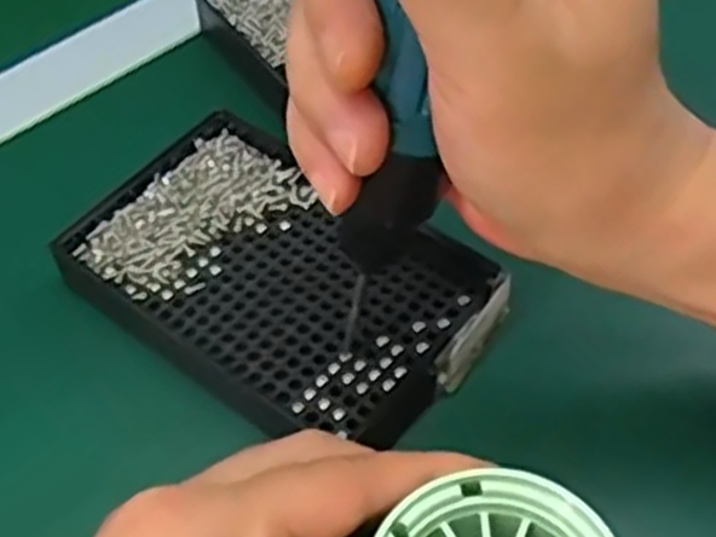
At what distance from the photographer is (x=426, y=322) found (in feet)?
1.068

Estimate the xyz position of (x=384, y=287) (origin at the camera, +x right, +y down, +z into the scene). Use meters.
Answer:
(0.009, 0.007, 0.336)

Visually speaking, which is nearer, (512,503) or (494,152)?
(494,152)

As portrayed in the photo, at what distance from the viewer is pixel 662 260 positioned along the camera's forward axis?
23.9 centimetres

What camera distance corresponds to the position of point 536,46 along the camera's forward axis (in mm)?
197

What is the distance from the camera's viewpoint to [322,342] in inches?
12.69

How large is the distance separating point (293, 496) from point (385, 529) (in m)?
0.028

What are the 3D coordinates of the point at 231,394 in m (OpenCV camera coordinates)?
(-0.042, 0.042, 0.319)

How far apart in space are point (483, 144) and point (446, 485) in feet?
0.286

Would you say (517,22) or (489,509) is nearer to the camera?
(517,22)

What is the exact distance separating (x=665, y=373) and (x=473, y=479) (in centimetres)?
12.6

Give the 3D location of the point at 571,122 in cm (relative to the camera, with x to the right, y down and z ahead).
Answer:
(4.6, -3.1, 20.7)

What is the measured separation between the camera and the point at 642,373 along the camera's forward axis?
1.127ft

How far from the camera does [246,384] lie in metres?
0.315

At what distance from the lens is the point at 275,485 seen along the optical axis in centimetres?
22.2

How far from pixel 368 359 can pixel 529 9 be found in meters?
0.149

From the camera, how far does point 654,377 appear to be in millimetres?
342

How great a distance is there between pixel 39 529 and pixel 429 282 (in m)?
0.172

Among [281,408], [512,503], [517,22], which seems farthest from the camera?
[281,408]

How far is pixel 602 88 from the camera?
0.206 metres

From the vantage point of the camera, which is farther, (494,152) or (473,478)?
(473,478)

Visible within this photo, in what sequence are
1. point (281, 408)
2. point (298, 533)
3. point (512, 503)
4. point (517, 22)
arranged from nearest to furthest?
point (517, 22)
point (298, 533)
point (512, 503)
point (281, 408)

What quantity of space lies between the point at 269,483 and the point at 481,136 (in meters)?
0.092
